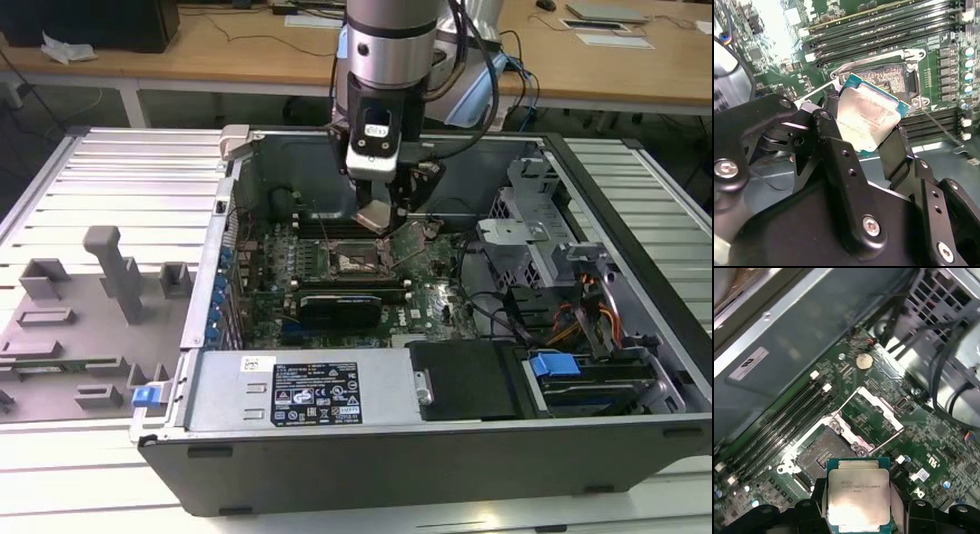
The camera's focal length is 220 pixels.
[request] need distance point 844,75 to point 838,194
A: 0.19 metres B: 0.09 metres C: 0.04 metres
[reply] A: 0.19 metres
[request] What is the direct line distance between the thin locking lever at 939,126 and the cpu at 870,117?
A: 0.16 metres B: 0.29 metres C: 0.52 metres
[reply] A: 0.16 metres
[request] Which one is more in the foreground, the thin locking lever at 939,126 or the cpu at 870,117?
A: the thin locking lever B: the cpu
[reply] B: the cpu
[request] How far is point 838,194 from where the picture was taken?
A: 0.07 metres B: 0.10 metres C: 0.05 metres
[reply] A: 0.07 metres
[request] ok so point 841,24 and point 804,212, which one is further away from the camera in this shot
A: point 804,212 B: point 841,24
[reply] B: point 841,24
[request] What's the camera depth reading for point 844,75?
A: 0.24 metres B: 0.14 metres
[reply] A: 0.24 metres
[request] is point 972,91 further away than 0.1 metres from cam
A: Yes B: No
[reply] A: Yes
